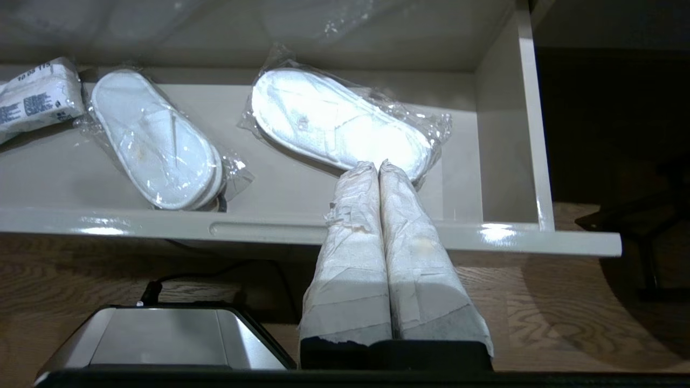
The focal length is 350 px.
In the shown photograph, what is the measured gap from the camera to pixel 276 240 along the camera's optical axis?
28.5 centimetres

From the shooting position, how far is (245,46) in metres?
0.508

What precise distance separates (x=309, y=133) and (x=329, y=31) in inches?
5.56

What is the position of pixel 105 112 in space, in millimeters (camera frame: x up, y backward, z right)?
(126, -511, -362)

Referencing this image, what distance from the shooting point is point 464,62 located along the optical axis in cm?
52.7

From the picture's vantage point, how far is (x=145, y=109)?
0.499 metres

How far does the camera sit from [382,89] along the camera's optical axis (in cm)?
55.0

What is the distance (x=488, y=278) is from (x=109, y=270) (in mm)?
934

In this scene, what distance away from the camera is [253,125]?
53.5 cm

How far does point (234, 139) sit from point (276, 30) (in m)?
0.169

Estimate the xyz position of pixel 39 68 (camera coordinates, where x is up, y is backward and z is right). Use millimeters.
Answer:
(196, -520, -470)

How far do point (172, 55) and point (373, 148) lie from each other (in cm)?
34.9

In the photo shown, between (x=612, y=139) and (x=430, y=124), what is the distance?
715 millimetres

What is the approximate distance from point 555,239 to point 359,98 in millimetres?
320

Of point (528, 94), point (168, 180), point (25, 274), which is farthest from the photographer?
point (25, 274)

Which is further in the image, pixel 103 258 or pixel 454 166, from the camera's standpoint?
pixel 103 258

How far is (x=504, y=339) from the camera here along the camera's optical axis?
802 millimetres

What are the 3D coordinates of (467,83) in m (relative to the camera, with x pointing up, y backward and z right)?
(0.179, -0.547, 0.187)

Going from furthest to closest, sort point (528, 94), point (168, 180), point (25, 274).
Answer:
1. point (25, 274)
2. point (168, 180)
3. point (528, 94)

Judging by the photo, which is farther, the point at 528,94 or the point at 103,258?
the point at 103,258

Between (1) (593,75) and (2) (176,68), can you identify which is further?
(1) (593,75)

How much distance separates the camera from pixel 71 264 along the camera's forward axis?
86.1cm

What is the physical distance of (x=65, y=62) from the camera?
52.8 cm
